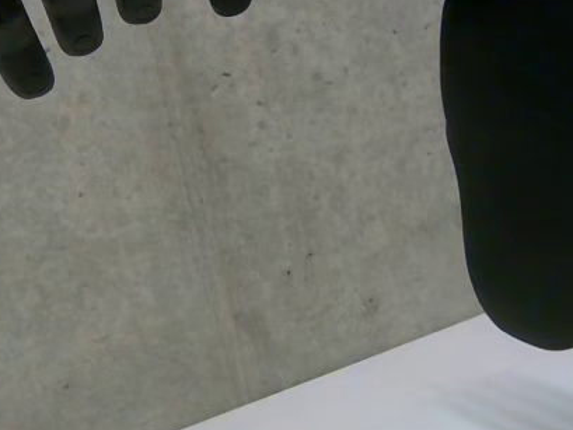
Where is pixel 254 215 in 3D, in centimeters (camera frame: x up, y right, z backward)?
(0.0, -4.3, -72.1)

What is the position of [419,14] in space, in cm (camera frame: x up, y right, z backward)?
(29.1, 19.2, -81.6)

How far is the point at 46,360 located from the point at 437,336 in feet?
1.75

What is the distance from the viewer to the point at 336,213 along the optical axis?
769mm

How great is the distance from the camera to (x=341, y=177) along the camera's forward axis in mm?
770

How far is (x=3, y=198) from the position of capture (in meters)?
0.60

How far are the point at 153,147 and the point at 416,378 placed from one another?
1.412 feet

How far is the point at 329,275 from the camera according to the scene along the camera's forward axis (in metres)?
0.77

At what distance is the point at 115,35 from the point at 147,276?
29.3 centimetres

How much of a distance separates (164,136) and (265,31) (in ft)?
0.64

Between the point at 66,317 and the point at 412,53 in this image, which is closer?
the point at 66,317

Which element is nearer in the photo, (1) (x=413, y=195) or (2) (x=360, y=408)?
(2) (x=360, y=408)

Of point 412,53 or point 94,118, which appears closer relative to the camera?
point 94,118

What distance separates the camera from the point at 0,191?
0.60m

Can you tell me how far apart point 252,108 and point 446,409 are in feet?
1.40

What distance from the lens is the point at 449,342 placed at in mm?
775

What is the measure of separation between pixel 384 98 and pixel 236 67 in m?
0.22

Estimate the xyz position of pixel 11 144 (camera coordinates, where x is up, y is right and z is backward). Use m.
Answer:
(0.080, -0.311, -0.603)

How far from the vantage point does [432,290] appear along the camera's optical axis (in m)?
0.83

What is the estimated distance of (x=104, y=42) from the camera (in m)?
0.64

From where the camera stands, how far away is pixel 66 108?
62.6cm
